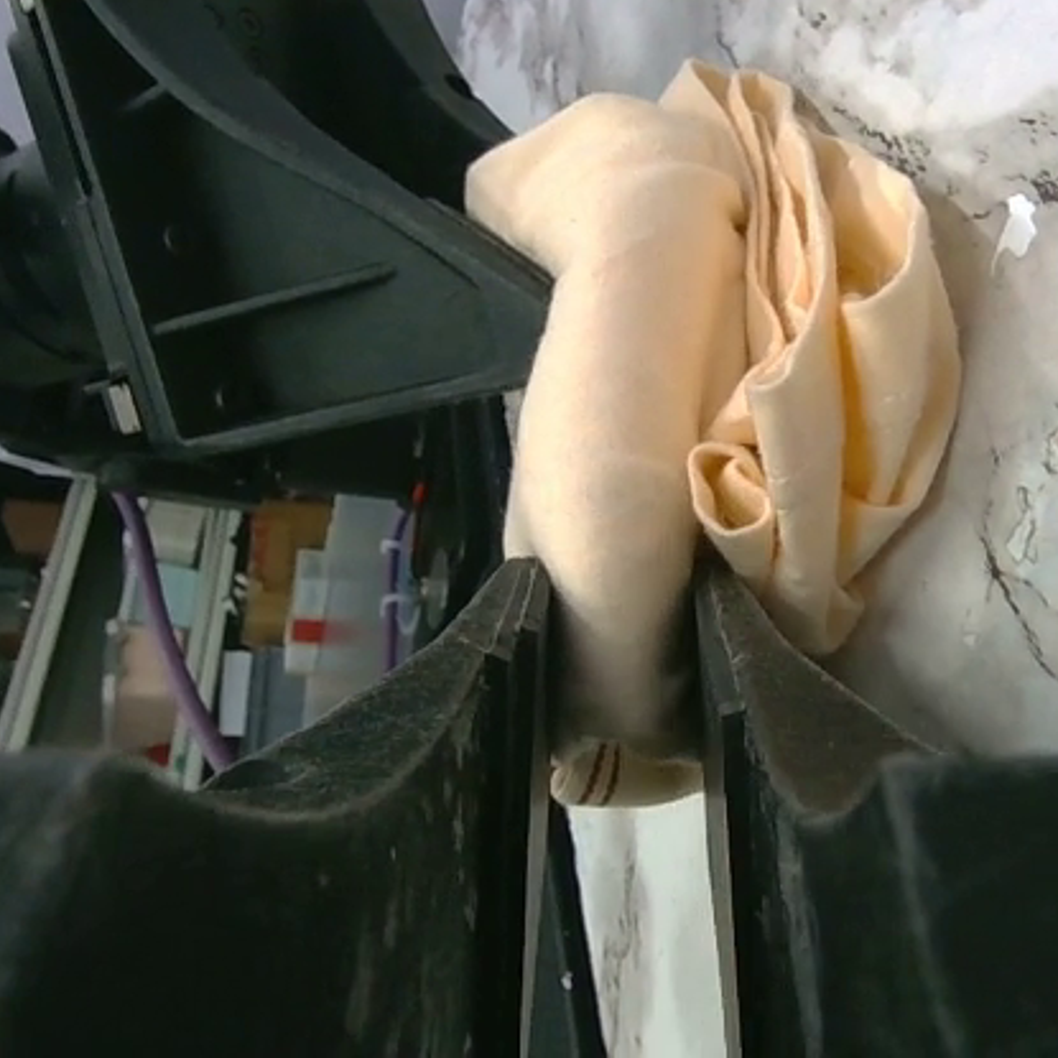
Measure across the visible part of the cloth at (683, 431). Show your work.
Actual size: about 5.9 cm
Edge pixels: (515, 450), (953, 401)
Apparent size = sqrt((953 - 515)^2 + (450 - 401)^2) = 441 px
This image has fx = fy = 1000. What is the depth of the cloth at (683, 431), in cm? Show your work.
Distance from the camera = focal length * actual size / apparent size = 1000 * 5.9 / 441 = 13.4 cm
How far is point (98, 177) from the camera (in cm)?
17.3
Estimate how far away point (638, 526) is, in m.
0.128
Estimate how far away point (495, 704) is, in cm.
10.5
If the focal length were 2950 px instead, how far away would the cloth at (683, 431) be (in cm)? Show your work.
Distance from the camera = focal length * actual size / apparent size = 2950 * 5.9 / 441 = 39.5 cm
